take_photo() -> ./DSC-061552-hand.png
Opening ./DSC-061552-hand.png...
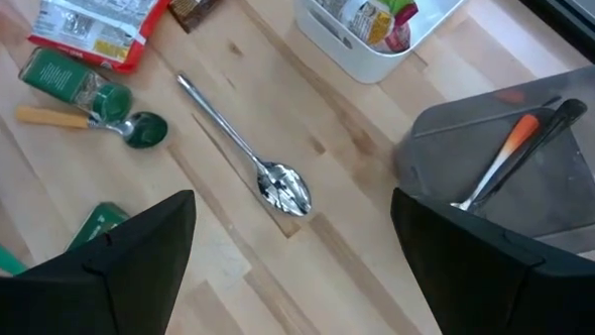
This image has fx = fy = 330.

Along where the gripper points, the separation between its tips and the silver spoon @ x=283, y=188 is 19.8cm.
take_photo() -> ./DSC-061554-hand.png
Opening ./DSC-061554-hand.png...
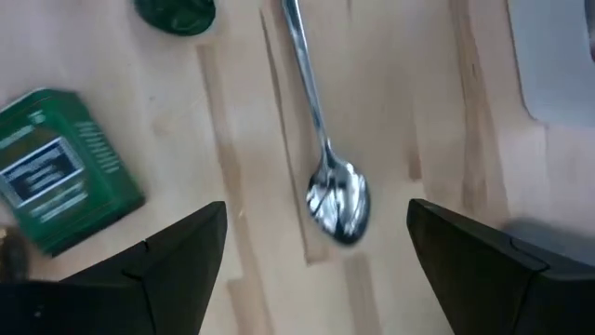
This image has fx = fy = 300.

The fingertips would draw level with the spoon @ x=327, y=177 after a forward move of 8.4cm.
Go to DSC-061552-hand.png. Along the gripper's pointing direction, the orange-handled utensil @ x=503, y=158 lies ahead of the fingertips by 19.7cm.
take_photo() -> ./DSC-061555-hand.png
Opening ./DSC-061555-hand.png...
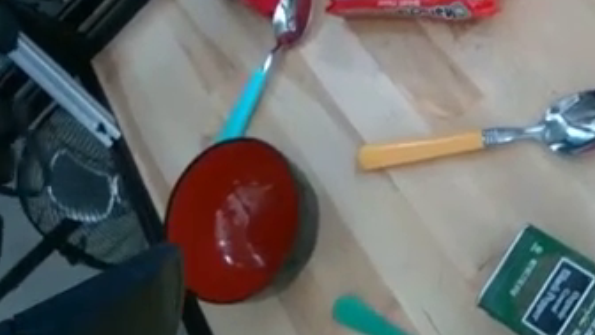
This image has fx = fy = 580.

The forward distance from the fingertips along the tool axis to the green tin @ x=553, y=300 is 17.8cm.
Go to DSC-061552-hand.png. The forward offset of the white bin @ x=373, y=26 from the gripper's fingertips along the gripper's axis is 18.3cm.
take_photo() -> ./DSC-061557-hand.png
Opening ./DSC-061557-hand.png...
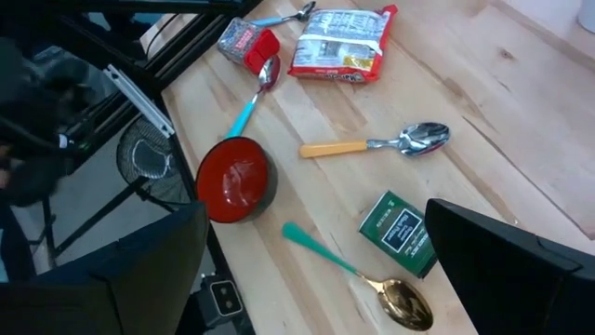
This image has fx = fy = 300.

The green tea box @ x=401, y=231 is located 23.8cm from the end effector's fingertips.
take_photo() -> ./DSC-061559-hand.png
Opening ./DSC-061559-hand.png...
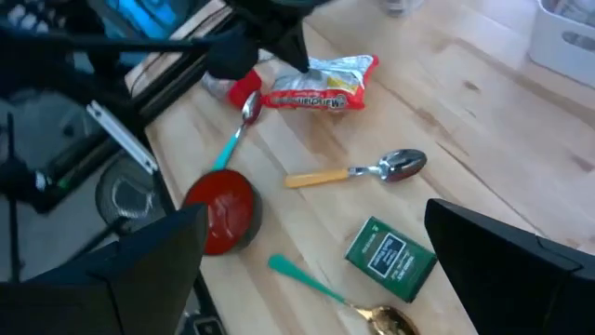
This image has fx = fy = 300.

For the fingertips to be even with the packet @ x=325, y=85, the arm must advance 30.5cm.
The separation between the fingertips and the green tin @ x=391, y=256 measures 24.3cm.
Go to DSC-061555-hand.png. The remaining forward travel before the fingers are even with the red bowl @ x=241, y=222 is 28.6cm.
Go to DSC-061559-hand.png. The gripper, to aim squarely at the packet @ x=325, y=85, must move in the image up.
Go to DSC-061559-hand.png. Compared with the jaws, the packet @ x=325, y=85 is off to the right.
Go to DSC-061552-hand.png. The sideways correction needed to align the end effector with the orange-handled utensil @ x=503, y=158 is 21.5cm right.
